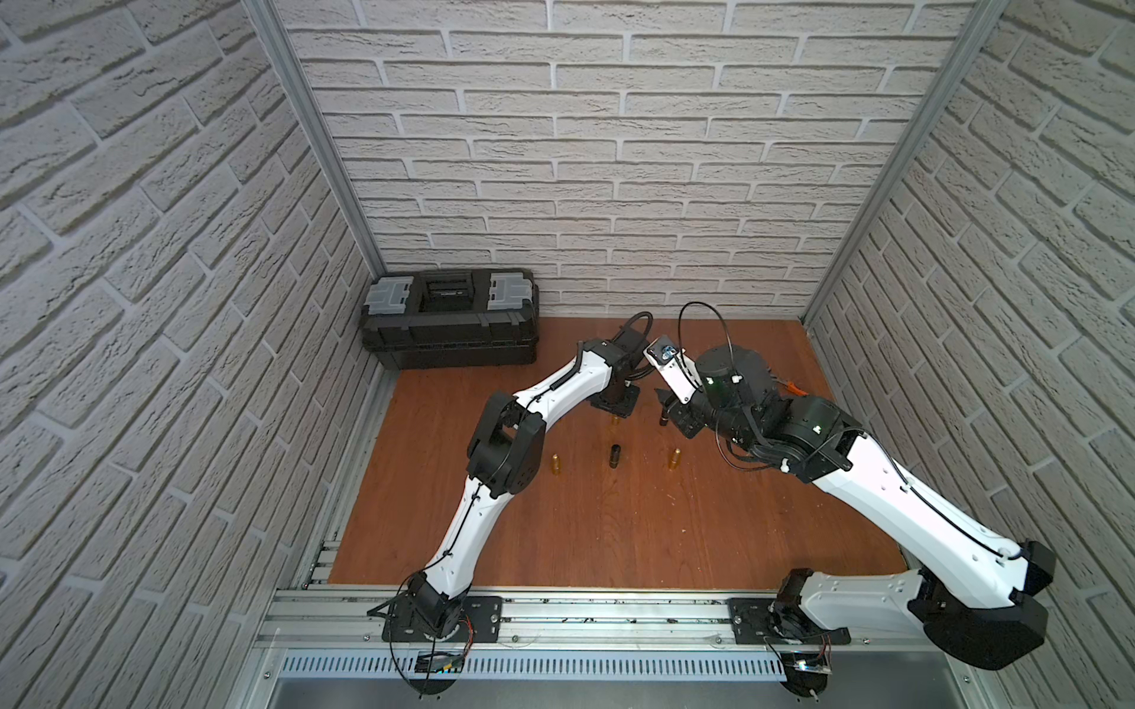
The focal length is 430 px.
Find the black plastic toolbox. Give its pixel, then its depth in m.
(456, 316), 0.982 m
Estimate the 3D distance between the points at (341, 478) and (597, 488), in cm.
58.0
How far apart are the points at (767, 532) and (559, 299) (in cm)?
77.4
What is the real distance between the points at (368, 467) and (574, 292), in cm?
67.8
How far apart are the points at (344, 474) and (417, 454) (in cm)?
18.1
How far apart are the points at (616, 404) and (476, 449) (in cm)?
34.1
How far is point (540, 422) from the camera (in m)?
0.578
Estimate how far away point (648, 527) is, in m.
0.861
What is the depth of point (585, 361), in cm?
69.9
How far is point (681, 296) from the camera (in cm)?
122.3
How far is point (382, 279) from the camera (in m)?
1.051
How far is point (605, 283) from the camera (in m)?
1.189
